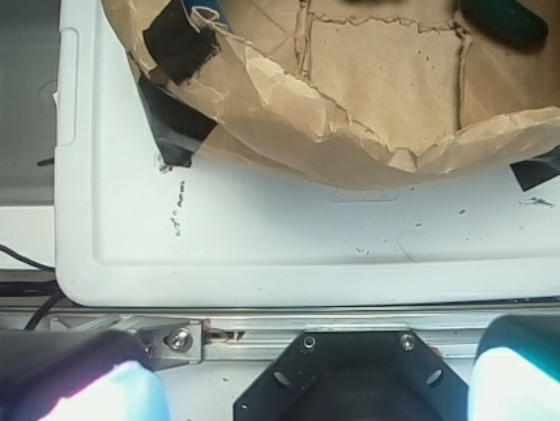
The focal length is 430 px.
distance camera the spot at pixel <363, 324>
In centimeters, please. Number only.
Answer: 26.7
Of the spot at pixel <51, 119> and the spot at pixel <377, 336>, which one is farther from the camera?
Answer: spot at pixel <51, 119>
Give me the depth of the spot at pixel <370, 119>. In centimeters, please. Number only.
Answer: 28.0
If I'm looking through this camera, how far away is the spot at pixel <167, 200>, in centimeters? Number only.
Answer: 28.7
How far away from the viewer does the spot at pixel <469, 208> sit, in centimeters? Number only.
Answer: 27.3
